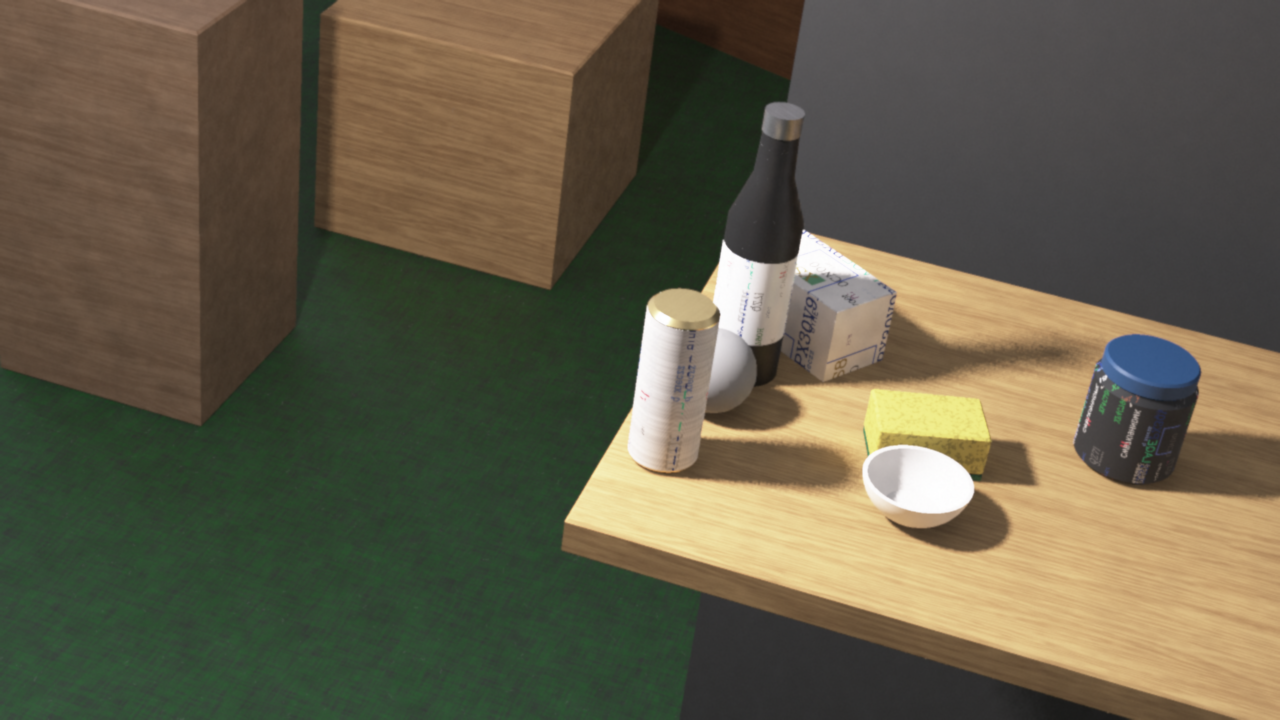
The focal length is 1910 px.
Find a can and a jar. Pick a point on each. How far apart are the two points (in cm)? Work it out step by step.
Can: pixel (673, 380), depth ≈ 137.5 cm
Jar: pixel (1138, 409), depth ≈ 144.2 cm
Gap in the image plane ≈ 35.3 cm
Depth gap = 144.2 - 137.5 = 6.7 cm
Straight-line distance = sqrt(gap in the image plane^2 + depth gap^2) = sqrt(35.3^2 + 6.7^2) = 35.9 cm
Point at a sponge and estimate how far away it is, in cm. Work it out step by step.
Pixel: (929, 426)
Opposite edges: (866, 415), (990, 443)
Size in the image = sqrt((990 - 866)^2 + (443 - 415)^2) = 127 px
Physical size ≈ 9.5 cm
Distance = focal length * physical size / size in the image = 1910 * 9.5 / 127 = 142.9 cm
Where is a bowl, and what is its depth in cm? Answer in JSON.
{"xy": [916, 485], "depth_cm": 143.8}
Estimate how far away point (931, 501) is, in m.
1.428
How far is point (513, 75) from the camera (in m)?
3.269
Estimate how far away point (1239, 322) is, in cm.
186.6
